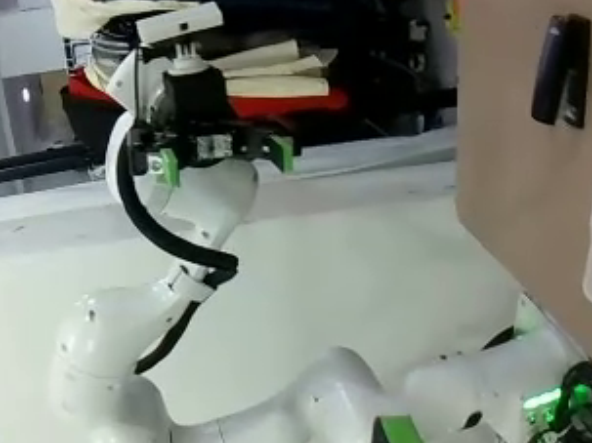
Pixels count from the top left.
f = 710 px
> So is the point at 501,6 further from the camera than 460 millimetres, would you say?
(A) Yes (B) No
A
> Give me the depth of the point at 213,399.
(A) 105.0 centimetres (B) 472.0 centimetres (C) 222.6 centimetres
C
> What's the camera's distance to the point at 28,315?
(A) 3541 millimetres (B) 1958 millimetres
B
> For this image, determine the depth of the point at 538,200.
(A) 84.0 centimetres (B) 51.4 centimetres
A
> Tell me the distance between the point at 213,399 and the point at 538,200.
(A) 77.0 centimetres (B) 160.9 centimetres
B
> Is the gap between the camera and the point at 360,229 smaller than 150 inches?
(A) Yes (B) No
A
